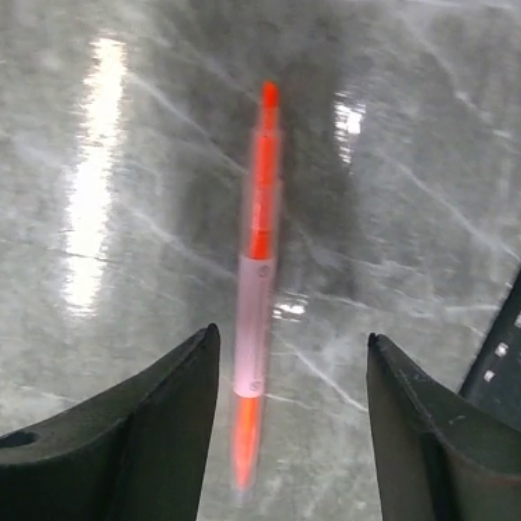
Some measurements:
Tell me if the tool tip is pointed at the orange pen at [265, 178] with no more than 20 millimeters of miss. Return a boolean. Answer: False
How far forward until the jaws are level with the orange pen at [265, 178]? Reply in plain English. Answer: Looks like 33 millimeters.
